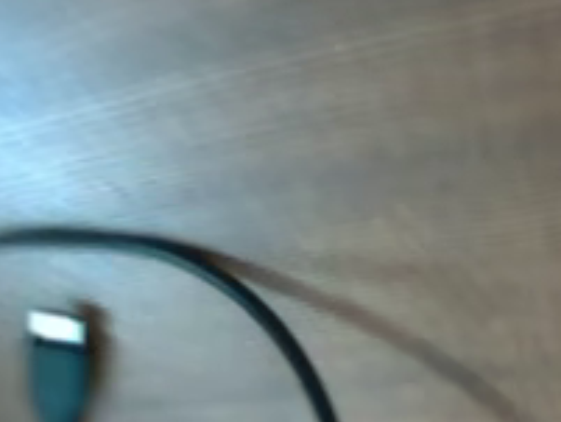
I need the actual distance from the surface at (48,300) to the surface at (414,127), not the on-screen one. Measure in inches. Just the number.

5.2

how about the surface at (177,208), is it farther than 23 in from the camera
Write 1 for yes and 0 for no.

0

Please compute the straight-line distance between the surface at (470,314) and the surface at (392,99). Measure in inches. Just the number.

2.5

